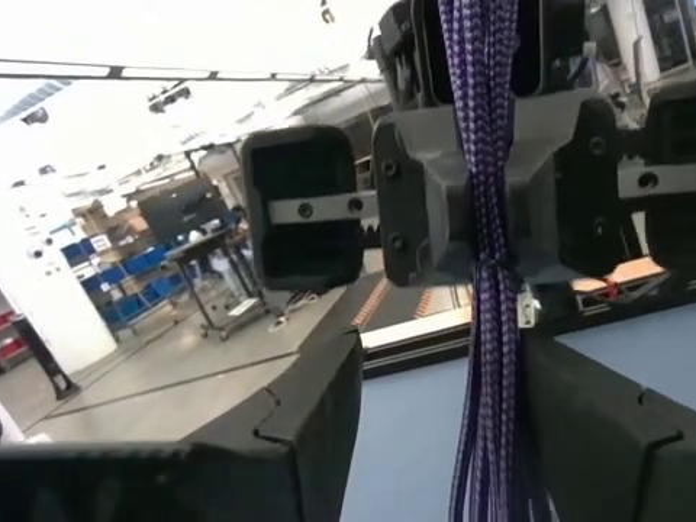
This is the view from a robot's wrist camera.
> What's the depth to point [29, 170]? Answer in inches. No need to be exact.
Approximately 169 in.
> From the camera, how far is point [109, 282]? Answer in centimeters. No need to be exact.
Approximately 469 cm.
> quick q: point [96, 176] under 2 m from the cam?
No.
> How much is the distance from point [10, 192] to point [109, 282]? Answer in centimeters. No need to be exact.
Approximately 107 cm.
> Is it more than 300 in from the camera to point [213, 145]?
No.
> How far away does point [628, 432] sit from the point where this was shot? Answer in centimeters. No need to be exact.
Approximately 6 cm.
